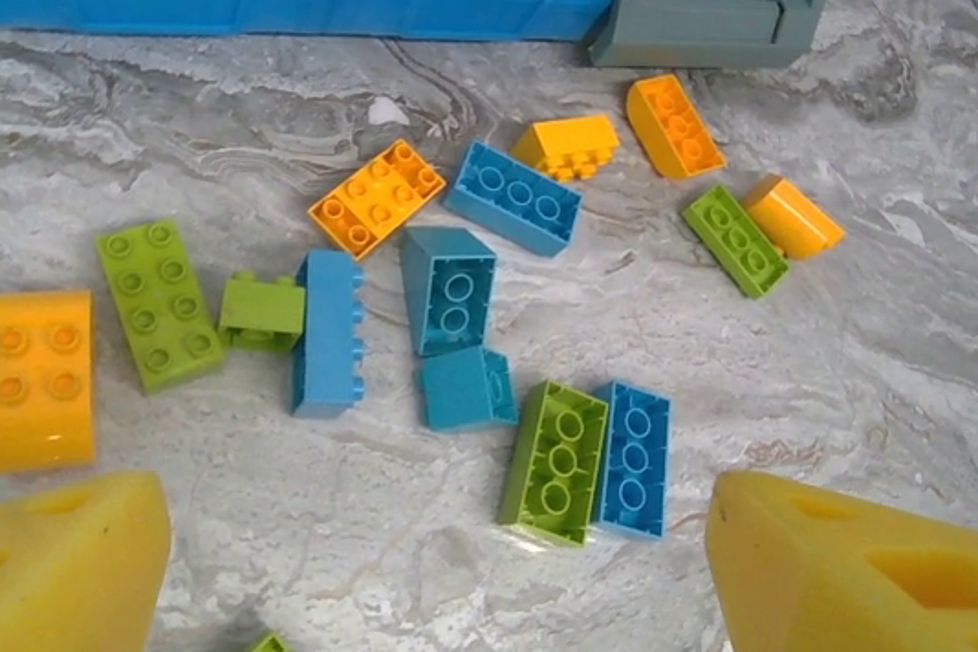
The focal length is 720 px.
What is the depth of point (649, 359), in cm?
36.7
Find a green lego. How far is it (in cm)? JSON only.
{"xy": [550, 489], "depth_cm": 30.5}
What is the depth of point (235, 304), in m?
0.277
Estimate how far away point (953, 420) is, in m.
0.421
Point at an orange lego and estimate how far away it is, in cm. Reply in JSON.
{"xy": [41, 425], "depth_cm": 23.3}
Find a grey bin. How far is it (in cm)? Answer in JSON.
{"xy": [733, 17], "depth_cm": 41.1}
